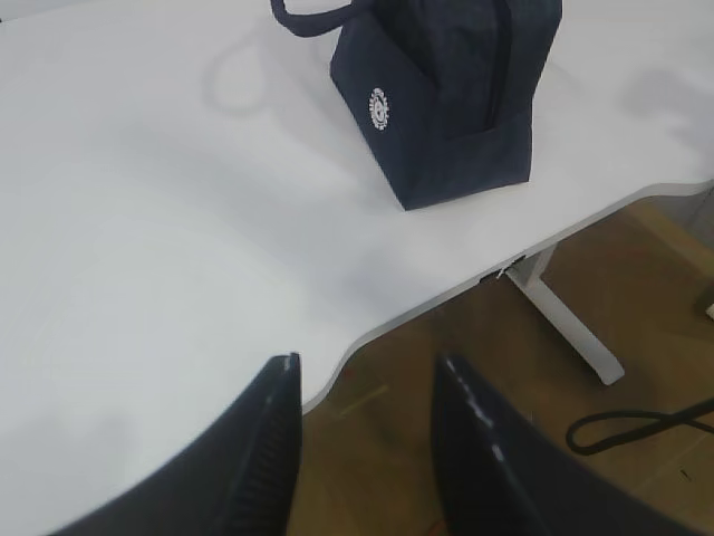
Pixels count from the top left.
Estimate how far the handle at (316, 25) sits to the left or right of the gripper tips. Answer in m. No need to be exact. Tell me briefly.
About 0.04 metres to the left, I think.
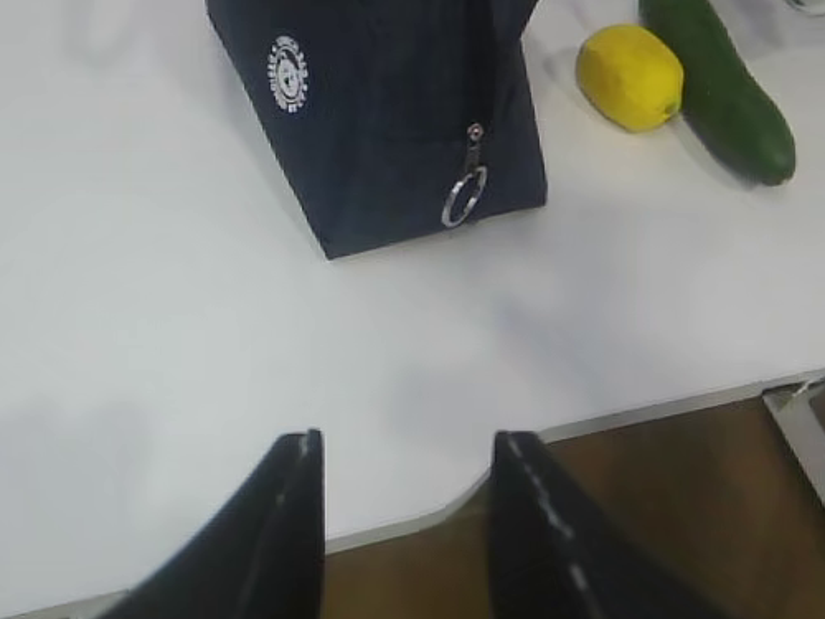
Estimate how far the white logo sits to the left or right of the gripper tips. Answer in m. No need to be exact. Tell me briefly.
About 0.05 metres to the left, I think.
